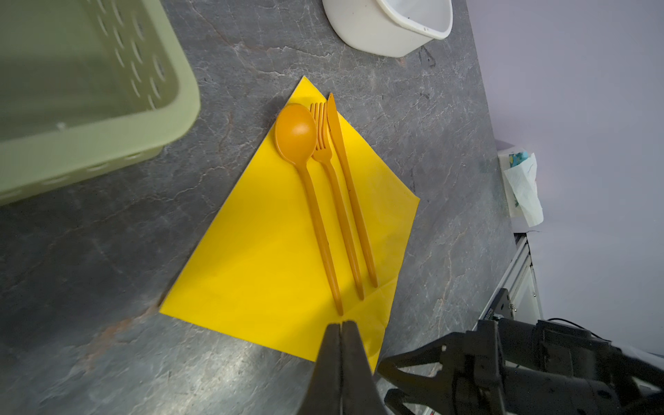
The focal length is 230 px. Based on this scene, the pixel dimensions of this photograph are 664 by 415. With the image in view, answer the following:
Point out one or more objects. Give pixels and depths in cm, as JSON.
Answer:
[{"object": "green basket", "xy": [172, 90], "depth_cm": 8.8}, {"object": "paper napkin", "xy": [269, 251], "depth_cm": 18.1}, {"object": "spoon", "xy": [313, 201], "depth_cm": 20.5}]

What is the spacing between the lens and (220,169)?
0.166m

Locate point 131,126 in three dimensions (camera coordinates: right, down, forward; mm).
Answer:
(-65, -23, 74)

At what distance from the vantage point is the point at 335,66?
24.4cm

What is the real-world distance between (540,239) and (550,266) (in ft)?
0.234

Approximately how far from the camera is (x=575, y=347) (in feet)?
1.010

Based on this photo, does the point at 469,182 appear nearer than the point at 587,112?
Yes

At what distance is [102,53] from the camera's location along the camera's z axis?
13.0cm

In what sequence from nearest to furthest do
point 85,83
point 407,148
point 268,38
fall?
point 85,83 < point 268,38 < point 407,148

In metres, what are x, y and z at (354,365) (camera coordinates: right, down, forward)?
(0.005, 0.042, 0.065)

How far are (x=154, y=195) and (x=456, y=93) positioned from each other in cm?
46.7

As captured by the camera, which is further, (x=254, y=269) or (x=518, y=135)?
(x=518, y=135)

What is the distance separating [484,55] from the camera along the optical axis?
21.02 inches

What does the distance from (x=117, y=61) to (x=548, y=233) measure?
31.43 inches

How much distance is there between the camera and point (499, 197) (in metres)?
0.510

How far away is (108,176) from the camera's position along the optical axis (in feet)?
0.426

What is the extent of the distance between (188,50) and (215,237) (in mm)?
121

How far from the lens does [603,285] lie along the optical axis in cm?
54.1
